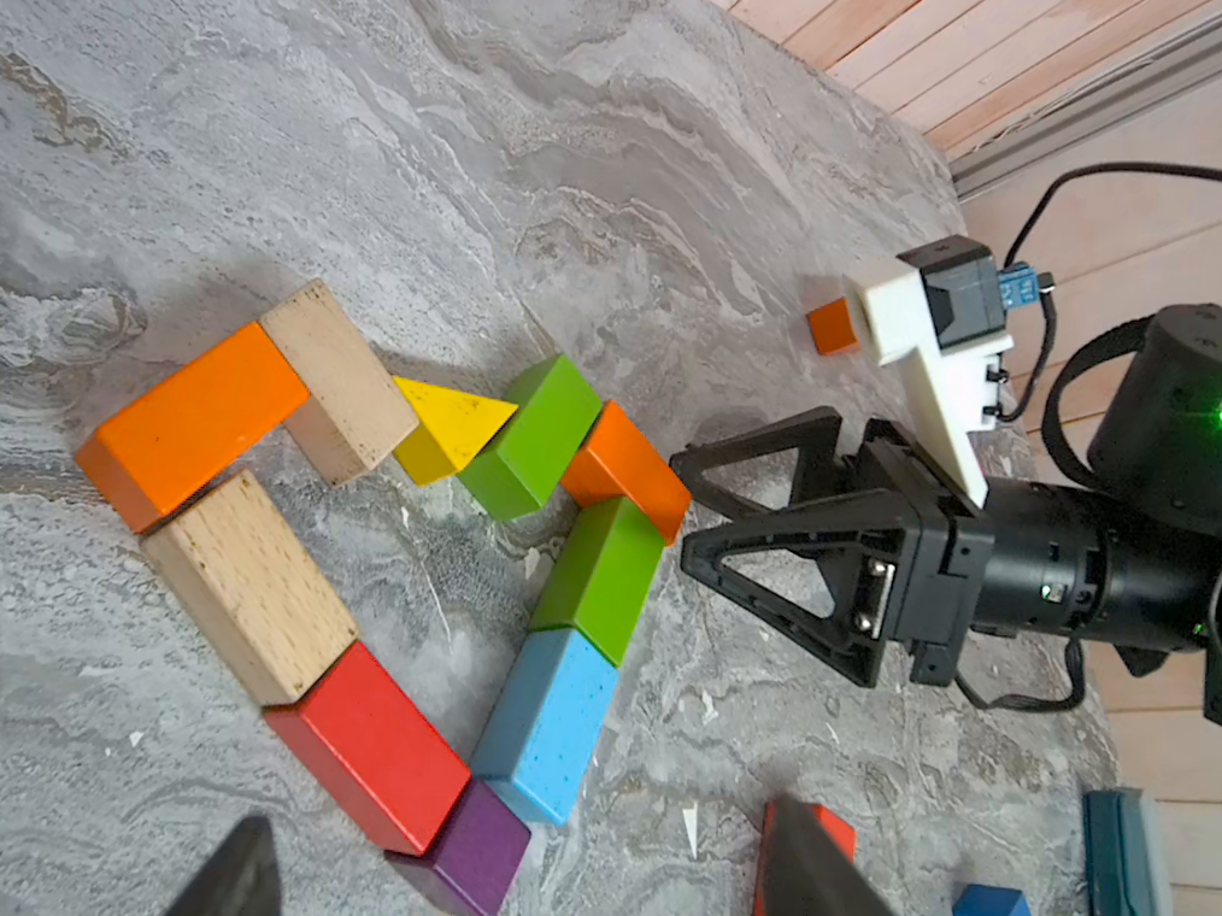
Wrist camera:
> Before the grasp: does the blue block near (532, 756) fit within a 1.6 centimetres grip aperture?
No
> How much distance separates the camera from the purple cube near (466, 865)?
About 25.0 centimetres
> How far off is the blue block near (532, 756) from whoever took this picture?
About 27.5 centimetres
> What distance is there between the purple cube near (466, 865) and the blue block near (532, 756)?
About 3.8 centimetres
